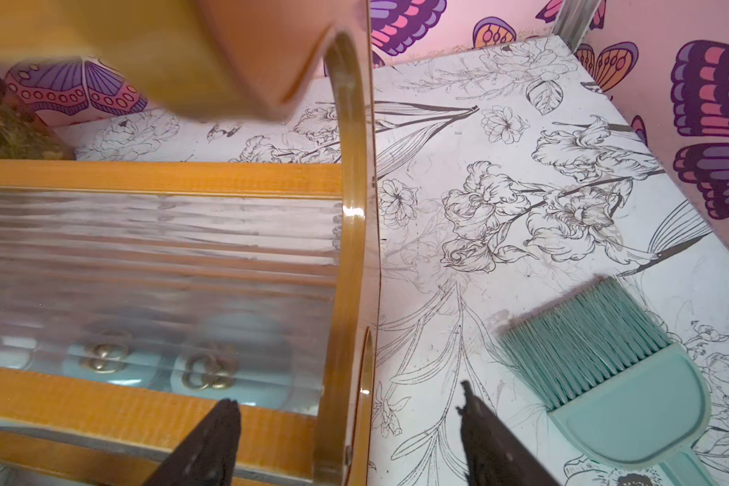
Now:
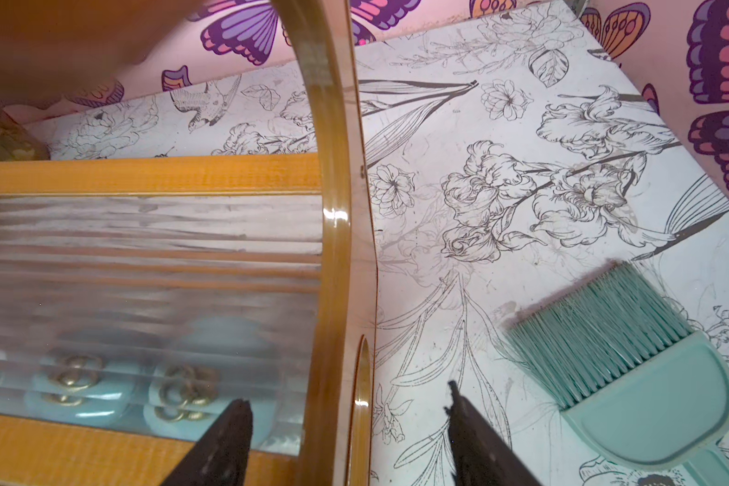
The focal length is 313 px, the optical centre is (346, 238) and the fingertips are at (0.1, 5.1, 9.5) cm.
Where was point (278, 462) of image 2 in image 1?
[298, 418]
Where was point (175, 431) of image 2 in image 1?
[204, 395]
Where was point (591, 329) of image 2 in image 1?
[577, 337]
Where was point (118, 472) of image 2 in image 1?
[161, 423]
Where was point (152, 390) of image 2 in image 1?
[178, 363]
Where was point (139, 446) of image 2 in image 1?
[179, 403]
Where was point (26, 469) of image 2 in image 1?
[81, 419]
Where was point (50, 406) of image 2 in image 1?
[87, 372]
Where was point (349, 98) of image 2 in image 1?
[367, 115]
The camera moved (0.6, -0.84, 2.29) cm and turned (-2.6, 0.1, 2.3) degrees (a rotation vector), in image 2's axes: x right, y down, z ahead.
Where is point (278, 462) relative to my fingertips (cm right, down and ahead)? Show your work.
Match in image 1: (298, 418)
Lens distortion: small
Corrected for the turn = (298, 418) rotated by (2.6, -0.1, -2.3) degrees = (305, 401)
Disparity in y = 401 − 462 = -61 px
Pixels from centre = 401 − 238 = 163 px
Depth = (focal length × move down − pixels from centre × move ahead) ÷ disparity = (313 × (-0.84) − 163 × 2.29) ÷ (-61) = (-262.92 − 373.27) ÷ (-61) = -636.19 ÷ (-61) = 10.4 cm
Right of the camera ≈ -2.3 cm
Down from the camera ≈ 6.9 cm
From the fingertips = (right, down, depth) − fingertips = (-2.3, 6.9, 10.4) − (0.1, 5.1, 9.5) = (-2.4, 1.8, 0.9) cm
Between the fingers? no
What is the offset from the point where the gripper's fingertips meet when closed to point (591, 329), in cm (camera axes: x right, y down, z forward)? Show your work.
Match in image 1: (577, 337)
Lens distortion: small
Corrected for the turn = (577, 337) rotated by (2.6, -0.1, -2.3) degrees = (577, 312)
Disparity in y = 312 − 329 = -17 px
Pixels from centre = 312 − 238 = 74 px
Depth = (focal length × move down − pixels from centre × move ahead) ÷ disparity = (313 × (-0.84) − 74 × 2.29) ÷ (-17) = (-262.92 − 169.46) ÷ (-17) = -432.38 ÷ (-17) = 25.4 cm
Right of the camera ≈ 19.9 cm
Down from the camera ≈ 6.9 cm
From the fingertips = (right, down, depth) − fingertips = (19.9, 6.9, 25.4) − (0.1, 5.1, 9.5) = (19.8, 1.8, 15.9) cm
Between the fingers? no
